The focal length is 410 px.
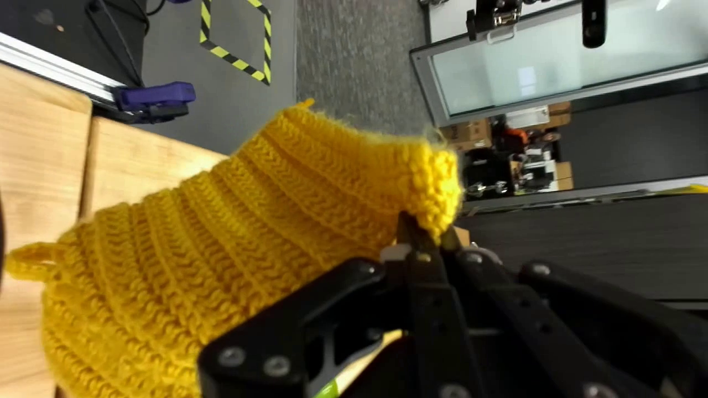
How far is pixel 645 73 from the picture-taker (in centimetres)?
404.0

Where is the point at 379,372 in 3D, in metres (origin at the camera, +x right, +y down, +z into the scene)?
(0.005, 0.036, 0.084)

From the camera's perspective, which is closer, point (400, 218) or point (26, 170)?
point (400, 218)

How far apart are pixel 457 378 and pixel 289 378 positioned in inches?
1.41

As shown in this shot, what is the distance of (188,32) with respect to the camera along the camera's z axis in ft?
5.42

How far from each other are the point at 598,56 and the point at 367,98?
257.3 cm

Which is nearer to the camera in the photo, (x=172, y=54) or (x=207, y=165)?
(x=207, y=165)

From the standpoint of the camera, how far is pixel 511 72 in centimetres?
430.4

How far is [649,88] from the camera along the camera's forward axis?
4.22 m

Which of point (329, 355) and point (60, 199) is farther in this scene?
point (60, 199)

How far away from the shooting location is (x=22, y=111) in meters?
0.30

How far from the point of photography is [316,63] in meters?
2.51

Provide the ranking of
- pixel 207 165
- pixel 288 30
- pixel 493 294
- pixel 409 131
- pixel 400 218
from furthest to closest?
1. pixel 409 131
2. pixel 288 30
3. pixel 207 165
4. pixel 400 218
5. pixel 493 294

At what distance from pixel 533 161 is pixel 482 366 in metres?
5.02

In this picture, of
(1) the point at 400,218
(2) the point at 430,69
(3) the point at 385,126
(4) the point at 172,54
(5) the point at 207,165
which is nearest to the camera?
(1) the point at 400,218

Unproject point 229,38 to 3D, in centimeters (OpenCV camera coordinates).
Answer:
(-57.5, -74.3, 187.0)

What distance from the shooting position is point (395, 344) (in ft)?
0.30

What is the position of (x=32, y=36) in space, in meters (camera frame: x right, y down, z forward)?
(-0.312, -0.158, 0.393)

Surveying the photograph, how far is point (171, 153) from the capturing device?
16.41 inches

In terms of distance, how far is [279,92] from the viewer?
213.6cm

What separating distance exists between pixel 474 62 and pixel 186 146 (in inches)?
170.93

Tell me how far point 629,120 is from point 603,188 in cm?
78.5

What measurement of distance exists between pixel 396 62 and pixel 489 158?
1610 millimetres
